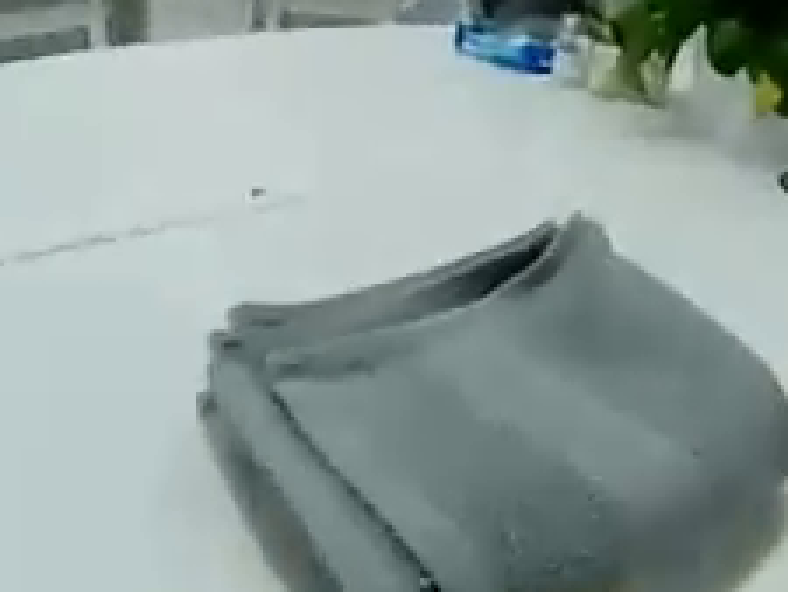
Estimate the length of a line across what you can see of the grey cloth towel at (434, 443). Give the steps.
Physical size ~ 18.4 cm
Edges: (270, 535), (689, 302)
Apparent size = sqrt((689 - 270)**2 + (535 - 302)**2) = 479 px
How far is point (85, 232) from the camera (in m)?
0.413
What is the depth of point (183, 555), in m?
0.228
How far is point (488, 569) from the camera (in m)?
0.195
